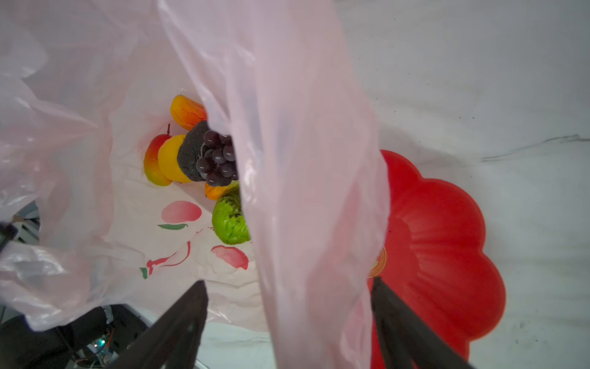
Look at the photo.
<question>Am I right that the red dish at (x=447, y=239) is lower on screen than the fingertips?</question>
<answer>No.</answer>
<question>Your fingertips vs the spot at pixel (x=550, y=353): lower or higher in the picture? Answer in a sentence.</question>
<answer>The fingertips are higher in the picture.</answer>
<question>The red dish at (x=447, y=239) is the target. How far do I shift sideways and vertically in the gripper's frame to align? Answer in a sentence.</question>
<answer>The gripper should go 18.5 cm right and 8.0 cm down.</answer>
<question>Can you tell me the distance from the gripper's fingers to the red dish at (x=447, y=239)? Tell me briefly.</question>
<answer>approx 23.6 cm</answer>
